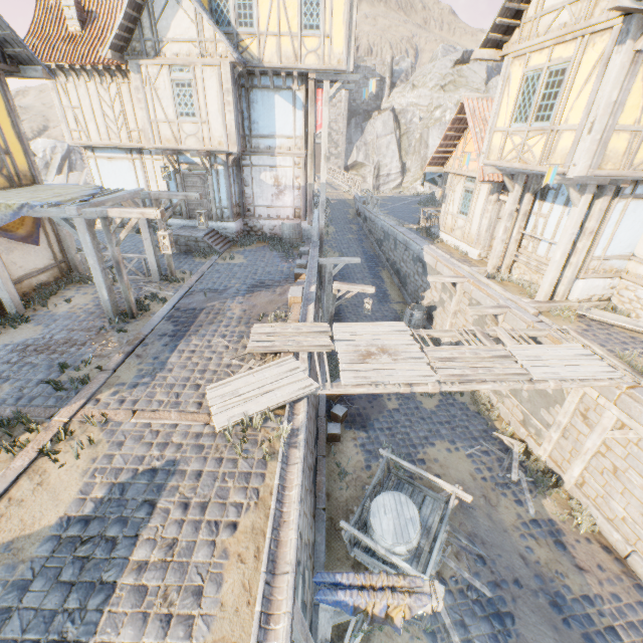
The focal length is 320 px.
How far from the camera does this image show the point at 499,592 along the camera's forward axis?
6527 millimetres

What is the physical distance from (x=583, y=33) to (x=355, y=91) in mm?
45699

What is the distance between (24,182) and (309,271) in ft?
30.0

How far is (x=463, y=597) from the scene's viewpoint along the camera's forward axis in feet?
21.1

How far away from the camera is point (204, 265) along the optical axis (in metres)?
12.8

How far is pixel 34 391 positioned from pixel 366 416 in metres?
8.49

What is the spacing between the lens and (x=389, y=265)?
20.2 metres

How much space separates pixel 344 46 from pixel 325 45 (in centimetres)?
73

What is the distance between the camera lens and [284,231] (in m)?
15.2

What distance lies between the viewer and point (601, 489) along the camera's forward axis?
7.64 metres

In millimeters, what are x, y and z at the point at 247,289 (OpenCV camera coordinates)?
(-2537, -1087, 11047)

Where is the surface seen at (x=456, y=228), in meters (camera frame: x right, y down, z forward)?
(6.84, -4.70, 16.27)

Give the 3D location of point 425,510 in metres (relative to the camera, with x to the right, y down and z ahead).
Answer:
(2.26, 4.12, 6.99)

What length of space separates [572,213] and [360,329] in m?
7.00

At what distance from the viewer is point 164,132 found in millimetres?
13578

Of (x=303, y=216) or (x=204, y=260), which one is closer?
(x=204, y=260)

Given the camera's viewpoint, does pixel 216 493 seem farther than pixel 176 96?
No

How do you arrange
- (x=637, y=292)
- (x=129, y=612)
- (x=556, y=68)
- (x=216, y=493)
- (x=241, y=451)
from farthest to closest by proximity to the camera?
(x=637, y=292) > (x=556, y=68) > (x=241, y=451) > (x=216, y=493) > (x=129, y=612)

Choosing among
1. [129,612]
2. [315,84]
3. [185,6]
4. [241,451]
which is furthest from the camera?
[315,84]

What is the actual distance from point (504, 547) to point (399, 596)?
16.2ft

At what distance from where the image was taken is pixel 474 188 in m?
14.6

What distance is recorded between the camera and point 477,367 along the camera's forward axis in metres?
7.24

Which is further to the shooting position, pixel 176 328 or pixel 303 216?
pixel 303 216
